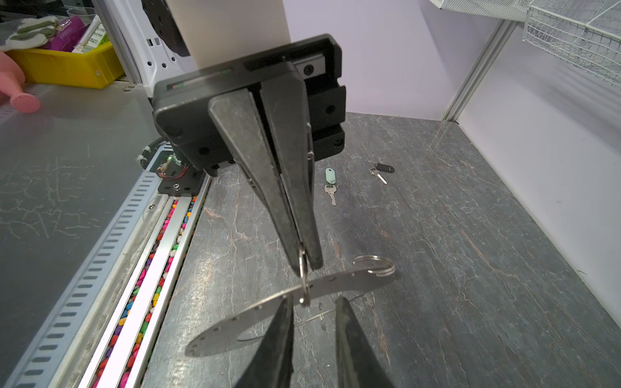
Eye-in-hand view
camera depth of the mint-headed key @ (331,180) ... 47.9 centimeters
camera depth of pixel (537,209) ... 50.4 centimeters
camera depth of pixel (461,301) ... 35.0 centimeters
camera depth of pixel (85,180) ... 40.8 centimeters
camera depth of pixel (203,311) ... 29.9 centimeters
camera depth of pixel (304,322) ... 30.4 centimeters
